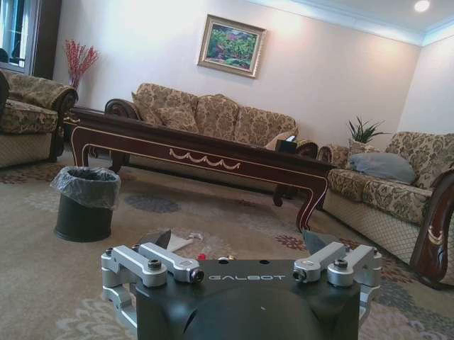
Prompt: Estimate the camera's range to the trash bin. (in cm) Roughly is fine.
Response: Approx. 109 cm

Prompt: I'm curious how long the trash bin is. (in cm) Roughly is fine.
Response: Approx. 34 cm

